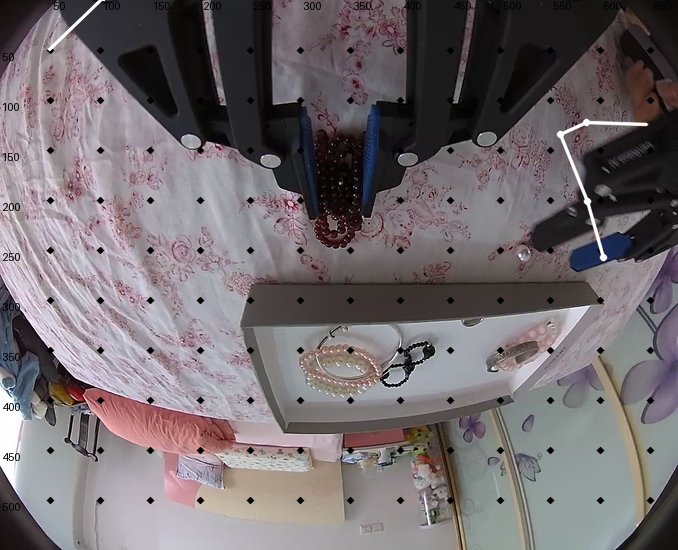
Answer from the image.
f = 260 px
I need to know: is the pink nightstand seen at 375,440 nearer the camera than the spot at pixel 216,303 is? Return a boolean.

false

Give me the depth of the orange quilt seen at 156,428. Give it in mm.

The camera is 743 millimetres from the orange quilt seen at 156,428.

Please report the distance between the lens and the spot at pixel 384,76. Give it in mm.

The camera is 89 millimetres from the spot at pixel 384,76.

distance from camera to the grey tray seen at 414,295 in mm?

The camera is 155 millimetres from the grey tray seen at 414,295.

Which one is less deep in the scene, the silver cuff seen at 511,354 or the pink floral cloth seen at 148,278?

The pink floral cloth, I think.

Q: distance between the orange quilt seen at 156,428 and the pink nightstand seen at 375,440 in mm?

I'd say 1413 millimetres.

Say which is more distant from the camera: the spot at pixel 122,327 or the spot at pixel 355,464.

The spot at pixel 355,464 is further.

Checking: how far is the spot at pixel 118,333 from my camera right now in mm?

Looks like 188 millimetres.

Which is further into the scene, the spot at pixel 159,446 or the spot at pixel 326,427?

That's the spot at pixel 159,446.

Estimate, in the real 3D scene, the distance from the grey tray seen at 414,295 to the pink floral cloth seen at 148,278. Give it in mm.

Approximately 181 millimetres.

